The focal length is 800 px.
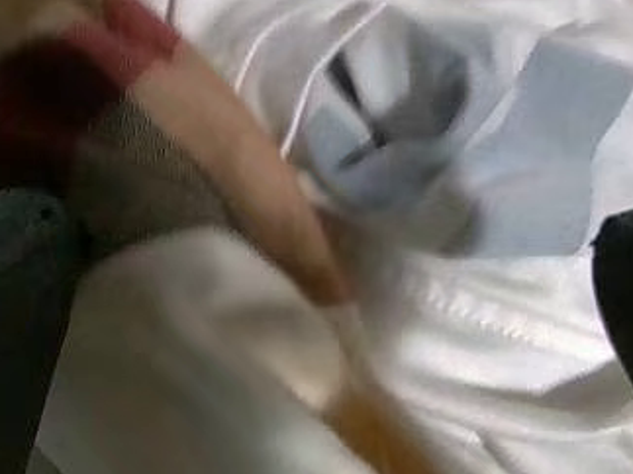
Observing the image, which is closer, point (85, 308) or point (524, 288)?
point (85, 308)

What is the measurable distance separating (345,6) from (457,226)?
0.167ft

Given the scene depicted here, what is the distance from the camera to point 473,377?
152 millimetres

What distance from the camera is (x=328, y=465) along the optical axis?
0.317 feet

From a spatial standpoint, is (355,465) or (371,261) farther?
(371,261)

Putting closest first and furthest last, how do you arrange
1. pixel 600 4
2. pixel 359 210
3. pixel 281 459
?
pixel 281 459
pixel 359 210
pixel 600 4

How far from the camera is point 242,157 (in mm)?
132

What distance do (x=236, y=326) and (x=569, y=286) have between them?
0.077 meters

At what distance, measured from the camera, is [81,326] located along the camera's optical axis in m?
0.102

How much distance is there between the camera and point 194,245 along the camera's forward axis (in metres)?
0.109

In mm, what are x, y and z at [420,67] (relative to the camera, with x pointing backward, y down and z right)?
(-153, -33, 20)

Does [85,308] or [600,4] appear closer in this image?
[85,308]

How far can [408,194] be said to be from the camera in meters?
0.148

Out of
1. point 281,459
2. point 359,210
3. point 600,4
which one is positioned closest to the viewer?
point 281,459

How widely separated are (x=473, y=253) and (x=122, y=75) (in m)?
0.071

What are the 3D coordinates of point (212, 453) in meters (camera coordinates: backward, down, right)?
(-0.095, 0.026, -0.013)

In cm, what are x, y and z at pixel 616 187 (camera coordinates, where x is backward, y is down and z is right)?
(-15.8, -1.0, 5.9)

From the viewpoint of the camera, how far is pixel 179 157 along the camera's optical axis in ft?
0.404

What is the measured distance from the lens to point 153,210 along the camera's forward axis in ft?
0.380

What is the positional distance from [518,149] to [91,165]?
0.080m

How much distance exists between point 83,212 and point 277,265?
1.30 inches

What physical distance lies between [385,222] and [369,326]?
0.019 meters

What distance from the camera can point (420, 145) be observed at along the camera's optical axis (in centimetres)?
14.8
